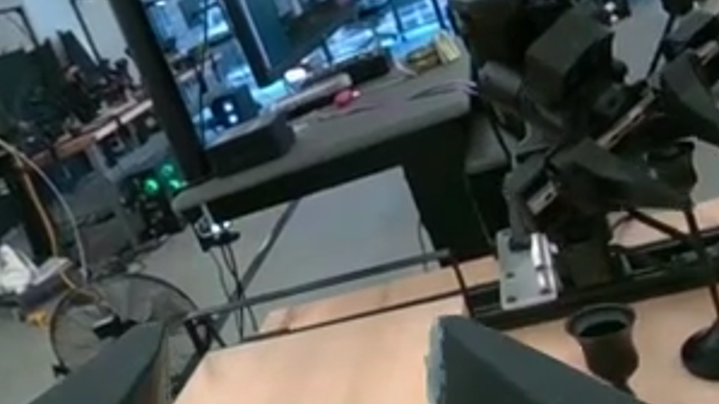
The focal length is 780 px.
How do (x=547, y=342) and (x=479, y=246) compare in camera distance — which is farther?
(x=479, y=246)

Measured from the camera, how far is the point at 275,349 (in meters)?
0.553

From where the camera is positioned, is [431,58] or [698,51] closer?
[698,51]

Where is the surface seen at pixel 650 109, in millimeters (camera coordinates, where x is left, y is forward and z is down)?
(-196, 577, -63)

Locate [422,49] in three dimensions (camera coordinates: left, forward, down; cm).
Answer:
(-10.1, 139.0, -26.4)

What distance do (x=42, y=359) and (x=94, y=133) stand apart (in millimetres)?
1594

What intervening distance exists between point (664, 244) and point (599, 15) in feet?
1.002

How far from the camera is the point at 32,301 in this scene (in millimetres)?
4164

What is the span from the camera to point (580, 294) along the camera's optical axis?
755mm

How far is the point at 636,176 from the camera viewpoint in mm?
543

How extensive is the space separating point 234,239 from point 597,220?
2.180ft

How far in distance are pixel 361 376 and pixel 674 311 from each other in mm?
351

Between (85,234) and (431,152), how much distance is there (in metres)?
3.742

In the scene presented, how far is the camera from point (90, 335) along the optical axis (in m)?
2.795

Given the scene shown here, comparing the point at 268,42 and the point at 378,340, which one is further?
the point at 268,42

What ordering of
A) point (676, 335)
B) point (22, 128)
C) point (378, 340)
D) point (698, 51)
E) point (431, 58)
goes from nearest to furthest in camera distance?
point (378, 340), point (698, 51), point (676, 335), point (431, 58), point (22, 128)

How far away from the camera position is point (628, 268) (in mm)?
761

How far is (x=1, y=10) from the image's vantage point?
15.567 feet

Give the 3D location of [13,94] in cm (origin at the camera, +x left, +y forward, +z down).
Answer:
(218.2, 463.2, -67.9)

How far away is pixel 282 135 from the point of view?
1183mm

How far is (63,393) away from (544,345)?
68.5 cm

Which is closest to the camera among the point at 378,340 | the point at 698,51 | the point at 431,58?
the point at 378,340

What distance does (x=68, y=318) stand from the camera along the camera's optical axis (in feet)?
9.163
